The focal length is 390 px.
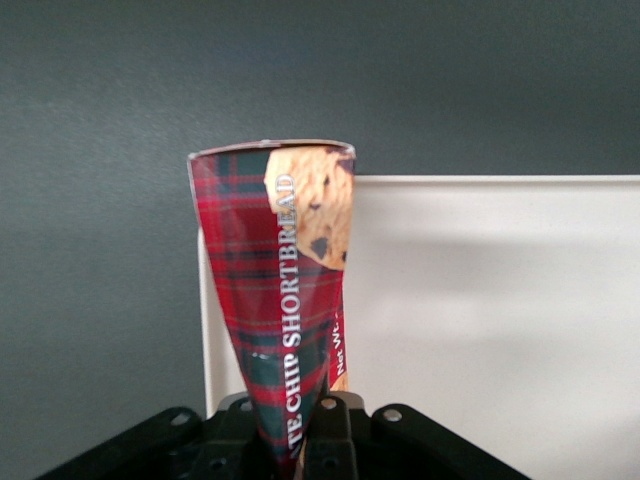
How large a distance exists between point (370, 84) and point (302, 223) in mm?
138

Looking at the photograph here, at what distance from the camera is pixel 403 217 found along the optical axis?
21.5 cm

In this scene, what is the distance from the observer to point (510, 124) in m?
0.21

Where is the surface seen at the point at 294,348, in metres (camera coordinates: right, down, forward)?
(-0.007, 0.027, 0.100)

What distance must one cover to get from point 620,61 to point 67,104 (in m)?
0.30

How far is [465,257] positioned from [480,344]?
5.3cm

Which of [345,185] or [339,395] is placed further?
[339,395]

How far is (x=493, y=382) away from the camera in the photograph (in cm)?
23.0

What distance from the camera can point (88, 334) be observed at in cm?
21.6

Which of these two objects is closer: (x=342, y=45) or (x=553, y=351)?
(x=342, y=45)

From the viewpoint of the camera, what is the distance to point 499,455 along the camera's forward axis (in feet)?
0.77

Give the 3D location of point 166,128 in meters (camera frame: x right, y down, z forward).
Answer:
(-0.083, -0.062, 0.204)

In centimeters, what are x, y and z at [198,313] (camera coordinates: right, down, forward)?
(-7.0, 3.8, 21.8)

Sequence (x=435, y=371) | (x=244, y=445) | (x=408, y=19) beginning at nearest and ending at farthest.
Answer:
1. (x=244, y=445)
2. (x=408, y=19)
3. (x=435, y=371)

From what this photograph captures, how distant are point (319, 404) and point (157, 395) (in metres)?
0.15

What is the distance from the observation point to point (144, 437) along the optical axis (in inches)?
3.97

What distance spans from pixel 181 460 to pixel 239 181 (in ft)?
0.25

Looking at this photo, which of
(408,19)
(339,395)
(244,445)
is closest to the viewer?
(244,445)

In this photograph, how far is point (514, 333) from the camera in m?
0.23

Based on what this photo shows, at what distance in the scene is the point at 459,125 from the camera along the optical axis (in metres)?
0.21

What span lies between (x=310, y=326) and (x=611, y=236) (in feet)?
0.69

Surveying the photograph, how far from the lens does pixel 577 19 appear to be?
208mm

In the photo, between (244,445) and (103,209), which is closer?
(244,445)
